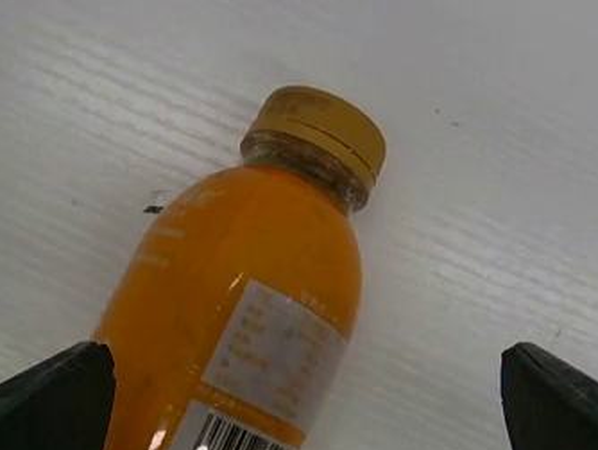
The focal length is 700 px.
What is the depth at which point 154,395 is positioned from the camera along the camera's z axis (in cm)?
15.6

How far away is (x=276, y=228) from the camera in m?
0.17

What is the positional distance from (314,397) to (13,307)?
103mm

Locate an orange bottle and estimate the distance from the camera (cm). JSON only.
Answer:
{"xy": [224, 346], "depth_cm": 15.9}

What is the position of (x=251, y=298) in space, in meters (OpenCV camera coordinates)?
(-0.011, 0.017, 0.162)

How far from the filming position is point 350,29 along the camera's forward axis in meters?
0.23

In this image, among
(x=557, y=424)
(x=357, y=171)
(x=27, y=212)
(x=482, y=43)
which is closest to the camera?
(x=557, y=424)

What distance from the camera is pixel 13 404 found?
11.0 centimetres

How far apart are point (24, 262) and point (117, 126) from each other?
0.05 metres

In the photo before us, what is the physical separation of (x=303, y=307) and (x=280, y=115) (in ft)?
0.17

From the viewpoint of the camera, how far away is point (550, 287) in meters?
0.24

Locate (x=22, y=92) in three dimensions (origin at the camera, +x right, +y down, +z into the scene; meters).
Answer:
(-0.084, -0.040, 0.221)

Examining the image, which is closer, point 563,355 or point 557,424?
point 557,424

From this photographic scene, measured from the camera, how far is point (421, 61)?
0.24 metres

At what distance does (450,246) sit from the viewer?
23.6 centimetres

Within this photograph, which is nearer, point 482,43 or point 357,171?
point 357,171

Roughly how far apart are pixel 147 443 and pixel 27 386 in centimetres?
4.0

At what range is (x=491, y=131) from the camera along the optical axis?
24.0cm
